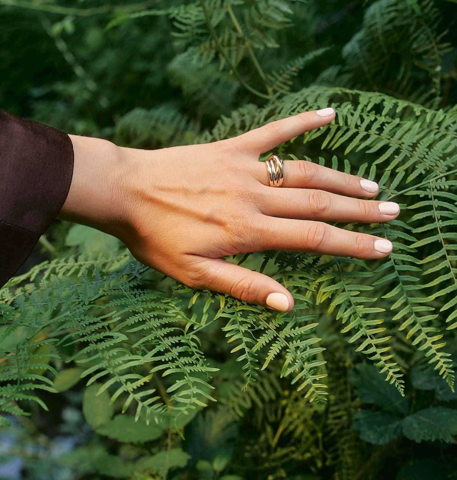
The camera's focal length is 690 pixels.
**How long is it, the gold ring at (x=275, y=170)? A rough figure will do.**
The estimated length of the gold ring at (x=275, y=170) is 20 millimetres.

**please estimate depth for the gold ring at (x=275, y=170)
A rough figure will do.**
The gold ring at (x=275, y=170) has a depth from the camera of 443 millimetres.

